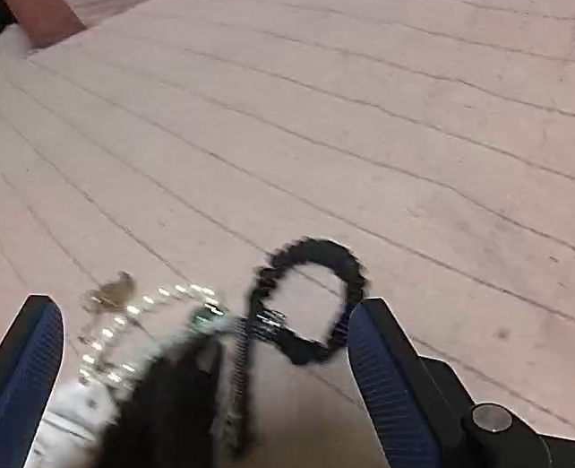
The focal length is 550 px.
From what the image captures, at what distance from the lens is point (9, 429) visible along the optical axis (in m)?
0.080

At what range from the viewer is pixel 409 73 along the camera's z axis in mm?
299

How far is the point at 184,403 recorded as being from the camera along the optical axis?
0.651 ft

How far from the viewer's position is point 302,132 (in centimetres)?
30.6

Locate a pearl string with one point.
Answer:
(117,322)

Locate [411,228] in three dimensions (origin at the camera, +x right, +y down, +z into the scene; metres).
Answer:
(0.055, -0.002, 0.242)

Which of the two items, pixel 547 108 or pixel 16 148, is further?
pixel 16 148

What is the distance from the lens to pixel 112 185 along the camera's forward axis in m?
0.342

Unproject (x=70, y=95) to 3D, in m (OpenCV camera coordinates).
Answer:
(-0.190, -0.120, 0.448)

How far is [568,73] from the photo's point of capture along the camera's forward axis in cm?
25.1

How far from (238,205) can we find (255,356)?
0.089m

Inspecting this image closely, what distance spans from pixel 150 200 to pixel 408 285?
0.167m

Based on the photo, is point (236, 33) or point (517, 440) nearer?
point (517, 440)

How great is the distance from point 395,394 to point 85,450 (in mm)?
130

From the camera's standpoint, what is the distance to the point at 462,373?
0.196 metres

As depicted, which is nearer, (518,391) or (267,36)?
(518,391)

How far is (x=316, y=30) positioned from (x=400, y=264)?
197 mm

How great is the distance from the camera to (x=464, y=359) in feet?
0.651
